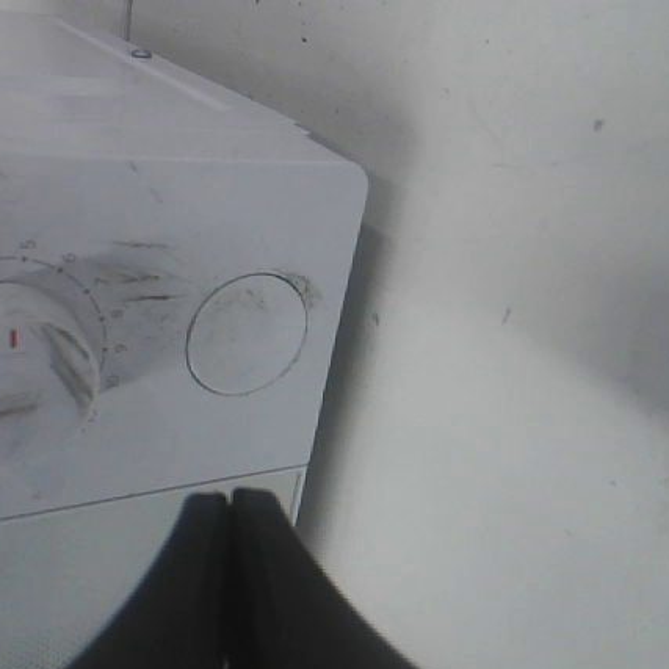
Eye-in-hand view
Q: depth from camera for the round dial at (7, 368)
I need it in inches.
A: 6.3 in from the camera.
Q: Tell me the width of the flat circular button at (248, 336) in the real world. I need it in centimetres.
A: 3.5 cm wide.
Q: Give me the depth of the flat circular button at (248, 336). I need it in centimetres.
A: Close to 20.5 cm.
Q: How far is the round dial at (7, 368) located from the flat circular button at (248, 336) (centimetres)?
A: My estimate is 6.8 cm.
